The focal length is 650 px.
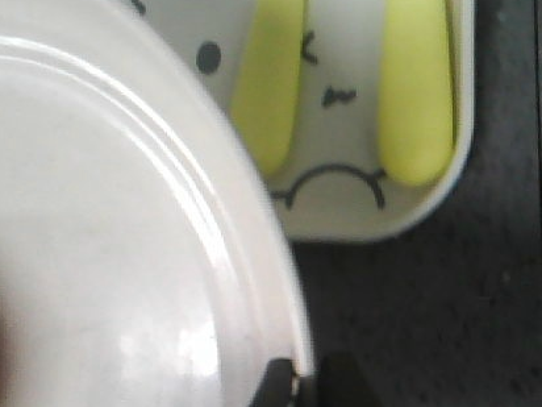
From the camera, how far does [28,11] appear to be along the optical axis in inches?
5.48

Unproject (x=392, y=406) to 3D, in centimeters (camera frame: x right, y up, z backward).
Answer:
(3.6, -6.1, -19.0)

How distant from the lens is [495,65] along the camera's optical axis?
191mm

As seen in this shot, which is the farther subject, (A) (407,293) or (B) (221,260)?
(A) (407,293)

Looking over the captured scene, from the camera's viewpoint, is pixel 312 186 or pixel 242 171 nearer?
pixel 242 171

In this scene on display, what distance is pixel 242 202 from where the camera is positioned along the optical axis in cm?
12.7

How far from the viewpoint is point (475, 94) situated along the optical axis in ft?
0.630

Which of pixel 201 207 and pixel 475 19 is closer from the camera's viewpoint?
pixel 201 207

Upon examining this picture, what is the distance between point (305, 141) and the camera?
0.676 feet

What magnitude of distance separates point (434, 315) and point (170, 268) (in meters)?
0.088

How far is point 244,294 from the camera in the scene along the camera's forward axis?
131mm

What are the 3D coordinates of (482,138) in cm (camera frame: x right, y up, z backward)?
(6.3, 1.9, -19.0)

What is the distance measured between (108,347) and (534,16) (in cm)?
14.9

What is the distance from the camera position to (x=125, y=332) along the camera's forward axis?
0.470ft

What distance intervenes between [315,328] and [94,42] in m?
0.110

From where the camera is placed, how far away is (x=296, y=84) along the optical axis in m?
0.206

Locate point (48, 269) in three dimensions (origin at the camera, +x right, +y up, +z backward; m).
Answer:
(-0.050, -0.015, -0.149)

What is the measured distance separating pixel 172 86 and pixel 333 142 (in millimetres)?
82

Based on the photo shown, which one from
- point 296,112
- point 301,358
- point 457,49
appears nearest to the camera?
point 301,358

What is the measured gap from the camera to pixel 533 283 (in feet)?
0.589

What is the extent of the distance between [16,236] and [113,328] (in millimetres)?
31

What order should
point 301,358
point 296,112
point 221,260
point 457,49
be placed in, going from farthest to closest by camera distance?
1. point 296,112
2. point 457,49
3. point 221,260
4. point 301,358

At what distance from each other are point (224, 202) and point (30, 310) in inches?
2.18
